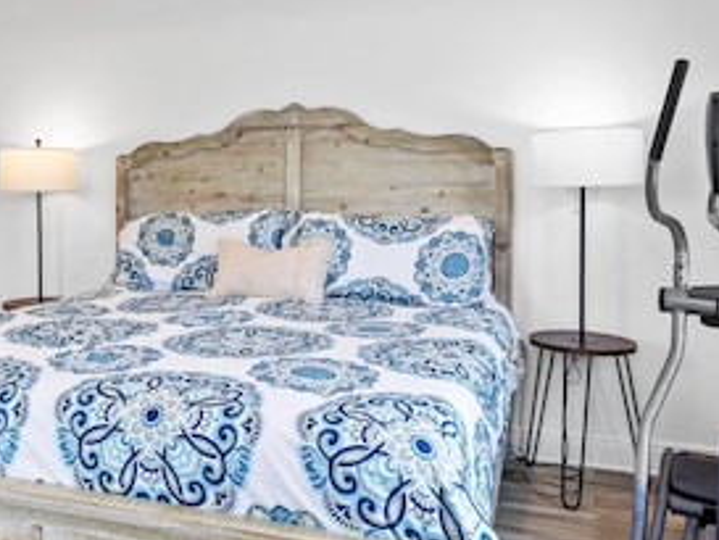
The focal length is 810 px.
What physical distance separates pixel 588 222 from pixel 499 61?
2.61 feet

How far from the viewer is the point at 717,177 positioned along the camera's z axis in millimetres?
1889

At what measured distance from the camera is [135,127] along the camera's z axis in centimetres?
404

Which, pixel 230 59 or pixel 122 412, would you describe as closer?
pixel 122 412

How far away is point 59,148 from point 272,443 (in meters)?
2.96

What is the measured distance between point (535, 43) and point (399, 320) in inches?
59.8

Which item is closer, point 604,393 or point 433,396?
point 433,396

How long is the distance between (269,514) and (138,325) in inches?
43.6

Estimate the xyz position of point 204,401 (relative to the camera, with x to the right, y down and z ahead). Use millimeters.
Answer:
(-348, 288, 1762)

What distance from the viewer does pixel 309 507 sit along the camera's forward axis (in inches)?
65.2

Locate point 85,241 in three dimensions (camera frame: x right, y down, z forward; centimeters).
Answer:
(-148, -15, 416)

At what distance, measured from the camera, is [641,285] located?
356 centimetres

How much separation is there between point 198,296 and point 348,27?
146 cm

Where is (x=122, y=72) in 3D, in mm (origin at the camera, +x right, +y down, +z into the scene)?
(-1242, -1030, 4032)

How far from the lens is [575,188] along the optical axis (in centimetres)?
338

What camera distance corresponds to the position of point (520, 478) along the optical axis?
3504 mm

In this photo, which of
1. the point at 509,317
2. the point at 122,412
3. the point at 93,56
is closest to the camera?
the point at 122,412

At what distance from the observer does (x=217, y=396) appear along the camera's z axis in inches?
69.8

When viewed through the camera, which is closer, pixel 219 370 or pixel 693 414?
pixel 219 370

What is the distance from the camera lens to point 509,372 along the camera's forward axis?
2.85 metres

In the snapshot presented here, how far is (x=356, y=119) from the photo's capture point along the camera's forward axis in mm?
3738

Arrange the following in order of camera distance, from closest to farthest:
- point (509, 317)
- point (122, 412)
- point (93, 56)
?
1. point (122, 412)
2. point (509, 317)
3. point (93, 56)

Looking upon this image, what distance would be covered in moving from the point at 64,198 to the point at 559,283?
2.53m
